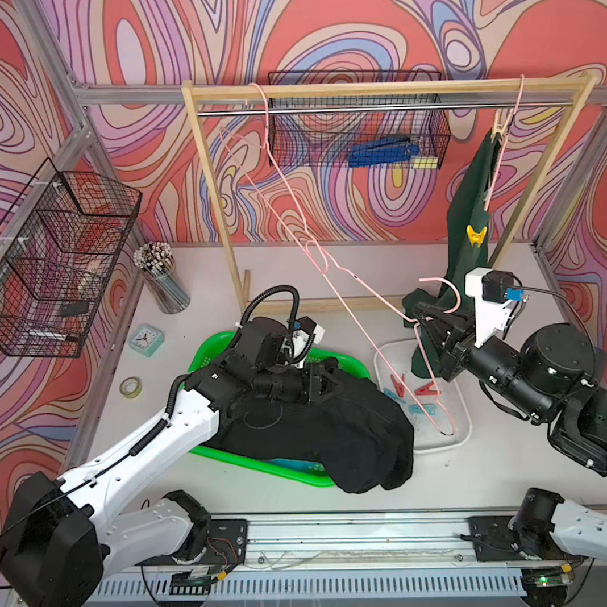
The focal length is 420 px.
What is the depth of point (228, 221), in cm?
120.2
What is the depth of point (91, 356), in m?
1.009
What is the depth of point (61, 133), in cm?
89.2
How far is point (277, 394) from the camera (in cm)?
65.0
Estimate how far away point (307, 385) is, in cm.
66.5
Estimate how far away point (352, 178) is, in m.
1.111
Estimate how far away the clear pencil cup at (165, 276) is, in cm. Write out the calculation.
Physical size: about 19.9 cm
Endpoints: (146, 242), (184, 310)
Size in pixels = sqrt((184 - 146)^2 + (310 - 242)^2) = 78 px
Depth = focal length * physical size / size in pixels = 420 * 19.9 / 78 = 107.2 cm
